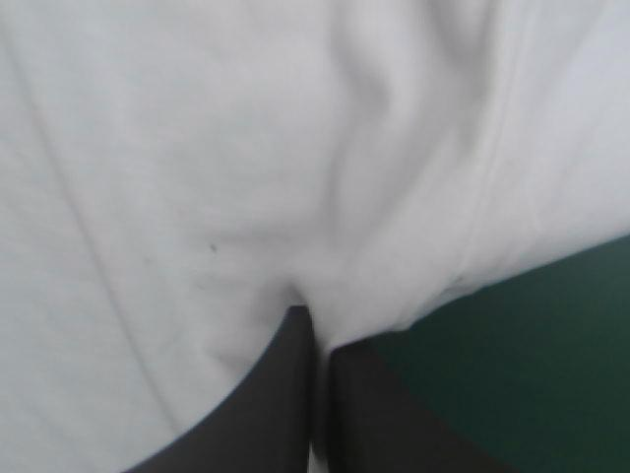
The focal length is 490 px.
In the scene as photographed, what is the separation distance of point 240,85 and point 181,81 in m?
0.020

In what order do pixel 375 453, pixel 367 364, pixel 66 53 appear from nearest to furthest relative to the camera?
pixel 375 453
pixel 367 364
pixel 66 53

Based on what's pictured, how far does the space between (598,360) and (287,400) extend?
0.128m

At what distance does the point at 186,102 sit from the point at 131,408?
0.400 feet

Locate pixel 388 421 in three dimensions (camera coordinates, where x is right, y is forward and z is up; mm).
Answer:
(11, 72, -31)

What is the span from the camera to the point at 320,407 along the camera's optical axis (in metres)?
0.111

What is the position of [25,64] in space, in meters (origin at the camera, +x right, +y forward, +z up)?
(-0.097, 0.165, 0.050)

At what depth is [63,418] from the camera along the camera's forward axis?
0.661ft

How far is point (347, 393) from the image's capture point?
8.1cm

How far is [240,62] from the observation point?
0.153 metres

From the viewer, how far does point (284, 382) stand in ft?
0.274

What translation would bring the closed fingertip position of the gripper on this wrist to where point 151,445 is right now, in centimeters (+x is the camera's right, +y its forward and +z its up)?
(-6.7, 7.4, -6.1)

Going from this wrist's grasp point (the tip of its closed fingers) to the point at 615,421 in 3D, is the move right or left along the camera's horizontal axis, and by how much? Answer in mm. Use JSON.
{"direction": "right", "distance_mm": 100}

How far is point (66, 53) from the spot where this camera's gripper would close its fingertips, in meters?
0.125

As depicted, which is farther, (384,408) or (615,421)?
(615,421)

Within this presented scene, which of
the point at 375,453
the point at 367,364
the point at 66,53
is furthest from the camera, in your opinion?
the point at 66,53

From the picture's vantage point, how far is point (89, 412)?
0.198m

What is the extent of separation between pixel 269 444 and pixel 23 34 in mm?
160

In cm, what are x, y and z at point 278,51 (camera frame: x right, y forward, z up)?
(-1.1, 15.0, 5.0)

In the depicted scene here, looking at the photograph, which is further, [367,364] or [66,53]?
[66,53]

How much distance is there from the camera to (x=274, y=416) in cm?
7.3

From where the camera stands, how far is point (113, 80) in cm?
16.2

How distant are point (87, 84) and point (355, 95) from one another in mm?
90

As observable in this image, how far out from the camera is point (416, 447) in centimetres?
6.5

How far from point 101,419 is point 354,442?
16.7cm

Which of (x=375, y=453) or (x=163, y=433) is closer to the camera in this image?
(x=375, y=453)

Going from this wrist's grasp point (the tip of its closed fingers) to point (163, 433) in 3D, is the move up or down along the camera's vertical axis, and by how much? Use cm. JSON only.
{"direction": "down", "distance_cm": 5.4}
